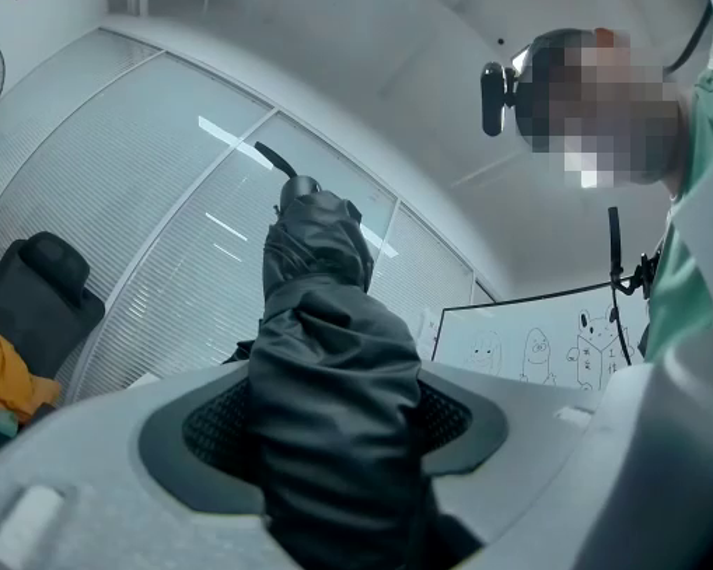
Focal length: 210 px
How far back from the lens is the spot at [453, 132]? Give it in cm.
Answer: 174.9cm
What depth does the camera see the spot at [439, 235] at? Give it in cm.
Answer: 183.4cm
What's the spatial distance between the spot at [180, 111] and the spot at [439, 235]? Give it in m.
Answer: 2.171m
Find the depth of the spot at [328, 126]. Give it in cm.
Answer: 134.6cm
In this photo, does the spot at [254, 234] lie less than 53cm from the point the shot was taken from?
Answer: No
